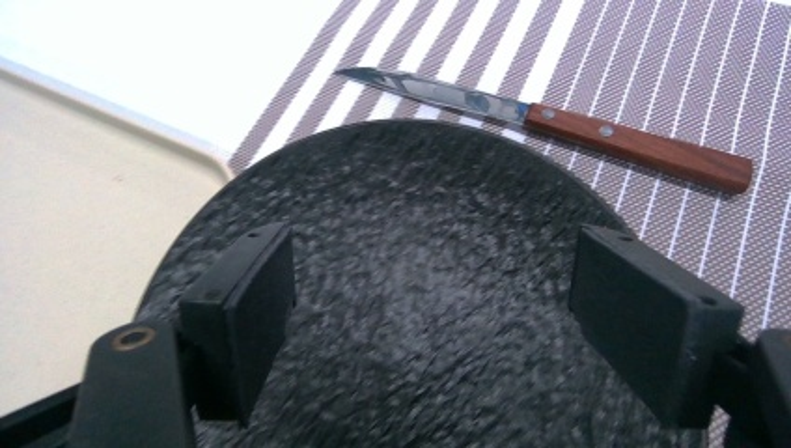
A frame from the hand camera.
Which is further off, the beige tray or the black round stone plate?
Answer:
beige tray
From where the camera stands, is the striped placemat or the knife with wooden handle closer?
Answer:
knife with wooden handle
